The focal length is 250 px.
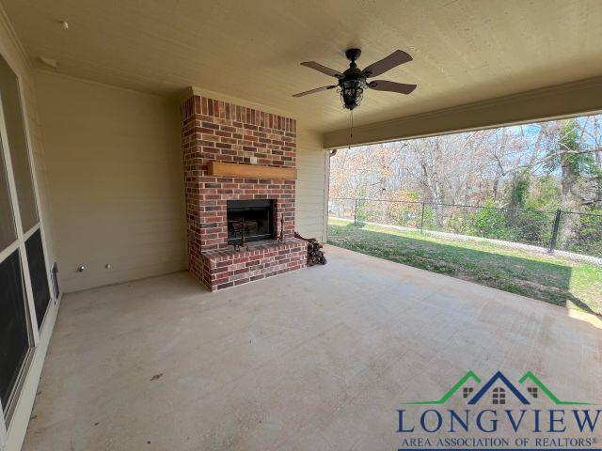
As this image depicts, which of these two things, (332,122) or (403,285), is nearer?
(403,285)

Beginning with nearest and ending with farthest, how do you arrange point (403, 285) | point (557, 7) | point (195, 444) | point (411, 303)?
point (195, 444)
point (557, 7)
point (411, 303)
point (403, 285)

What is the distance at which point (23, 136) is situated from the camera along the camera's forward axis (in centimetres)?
214

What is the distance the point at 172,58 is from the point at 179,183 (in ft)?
5.56

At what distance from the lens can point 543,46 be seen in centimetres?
201

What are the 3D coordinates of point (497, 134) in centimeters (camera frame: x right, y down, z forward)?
(599, -277, 761)

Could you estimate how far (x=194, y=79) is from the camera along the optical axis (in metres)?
2.77

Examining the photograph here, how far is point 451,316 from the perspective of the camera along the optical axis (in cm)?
257

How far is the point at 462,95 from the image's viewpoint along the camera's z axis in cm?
310

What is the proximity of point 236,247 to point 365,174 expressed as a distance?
850 centimetres

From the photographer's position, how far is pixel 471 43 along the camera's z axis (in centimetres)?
201

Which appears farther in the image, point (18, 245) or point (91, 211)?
point (91, 211)

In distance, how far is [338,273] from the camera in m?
3.76

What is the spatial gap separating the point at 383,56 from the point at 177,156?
2869 mm

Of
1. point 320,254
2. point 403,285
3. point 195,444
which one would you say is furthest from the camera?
point 320,254

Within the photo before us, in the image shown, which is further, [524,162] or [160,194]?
[524,162]

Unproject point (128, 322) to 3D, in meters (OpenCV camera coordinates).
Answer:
(-1.63, 0.92, 2.35)

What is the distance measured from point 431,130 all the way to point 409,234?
3975mm

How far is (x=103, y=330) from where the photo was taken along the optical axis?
7.31 feet

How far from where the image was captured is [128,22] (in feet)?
5.85

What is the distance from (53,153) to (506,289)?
5.79m

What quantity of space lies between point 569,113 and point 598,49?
2.79ft

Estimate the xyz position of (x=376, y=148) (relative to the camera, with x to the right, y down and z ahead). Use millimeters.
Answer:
(3105, -3144, 10219)
